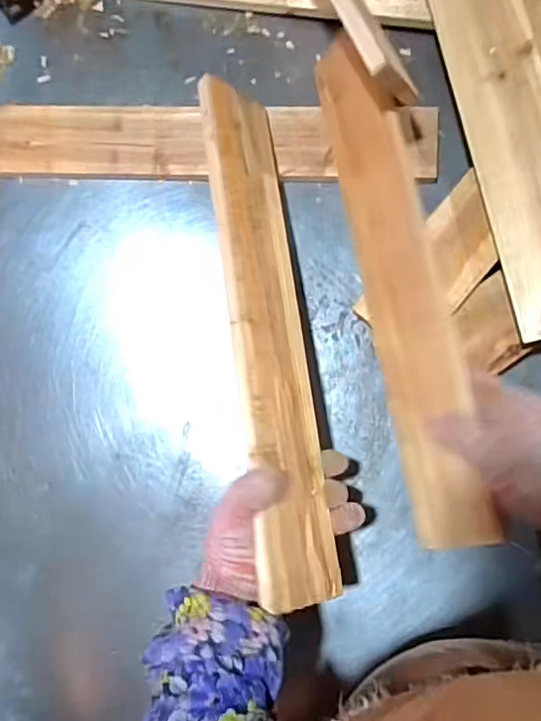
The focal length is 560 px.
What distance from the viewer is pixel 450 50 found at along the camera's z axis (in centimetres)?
55.0

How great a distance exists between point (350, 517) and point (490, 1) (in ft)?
1.66

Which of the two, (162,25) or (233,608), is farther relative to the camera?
(162,25)

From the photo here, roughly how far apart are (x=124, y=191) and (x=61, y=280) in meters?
0.12

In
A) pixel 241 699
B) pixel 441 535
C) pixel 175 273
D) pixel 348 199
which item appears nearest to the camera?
pixel 241 699

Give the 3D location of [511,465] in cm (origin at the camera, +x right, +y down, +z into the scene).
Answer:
(17.3, 7.6, 39.9)

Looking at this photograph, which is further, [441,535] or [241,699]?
[441,535]

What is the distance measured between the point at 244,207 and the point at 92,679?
48.8 cm

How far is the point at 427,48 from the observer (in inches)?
23.60

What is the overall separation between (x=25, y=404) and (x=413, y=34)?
1.904 ft

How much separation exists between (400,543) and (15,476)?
0.40 m

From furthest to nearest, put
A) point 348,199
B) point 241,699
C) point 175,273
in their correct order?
point 175,273, point 348,199, point 241,699

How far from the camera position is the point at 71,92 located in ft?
2.06

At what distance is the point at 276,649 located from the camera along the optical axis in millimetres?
399

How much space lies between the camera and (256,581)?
418 millimetres

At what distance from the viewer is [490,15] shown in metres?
0.54

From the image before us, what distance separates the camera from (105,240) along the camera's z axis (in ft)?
2.00

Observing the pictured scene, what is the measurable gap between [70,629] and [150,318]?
0.33 meters

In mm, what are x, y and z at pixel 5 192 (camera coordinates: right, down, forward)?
(-295, -187, 619)

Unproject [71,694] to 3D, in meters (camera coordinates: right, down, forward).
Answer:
(-0.200, 0.337, 0.560)

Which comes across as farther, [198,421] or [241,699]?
[198,421]

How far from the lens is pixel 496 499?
40.9cm

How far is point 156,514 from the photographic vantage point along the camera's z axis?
1.880 feet
